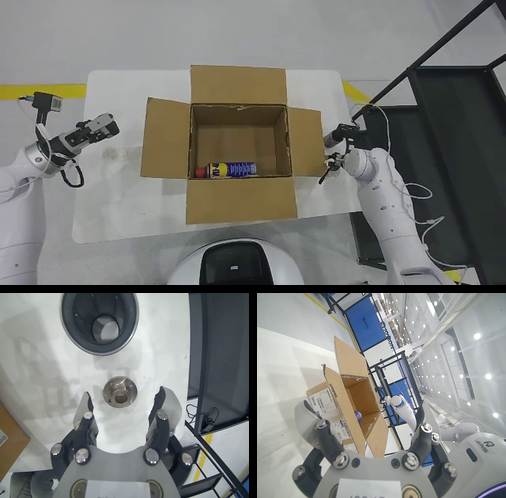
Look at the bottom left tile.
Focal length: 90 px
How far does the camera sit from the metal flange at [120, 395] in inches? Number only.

5.9

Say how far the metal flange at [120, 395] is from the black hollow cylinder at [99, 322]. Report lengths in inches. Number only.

4.1

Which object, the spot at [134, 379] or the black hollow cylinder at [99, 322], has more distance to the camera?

spot at [134, 379]

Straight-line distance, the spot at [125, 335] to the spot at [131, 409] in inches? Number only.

5.3

